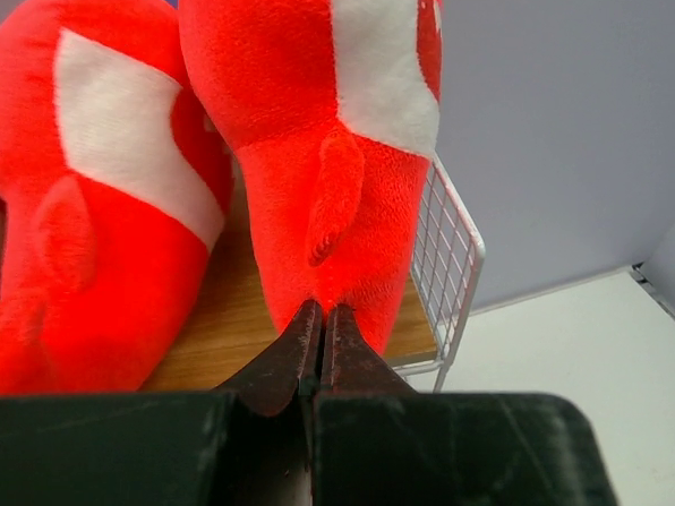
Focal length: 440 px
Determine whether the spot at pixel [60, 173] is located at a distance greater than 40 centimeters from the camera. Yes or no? No.
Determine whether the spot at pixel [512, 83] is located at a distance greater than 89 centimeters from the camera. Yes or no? No.
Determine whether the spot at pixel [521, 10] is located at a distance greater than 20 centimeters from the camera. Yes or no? Yes.
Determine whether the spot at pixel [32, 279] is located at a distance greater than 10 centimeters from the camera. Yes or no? Yes.
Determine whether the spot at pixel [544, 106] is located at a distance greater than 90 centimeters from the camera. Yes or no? No.
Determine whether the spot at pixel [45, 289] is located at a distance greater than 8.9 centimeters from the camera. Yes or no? Yes.
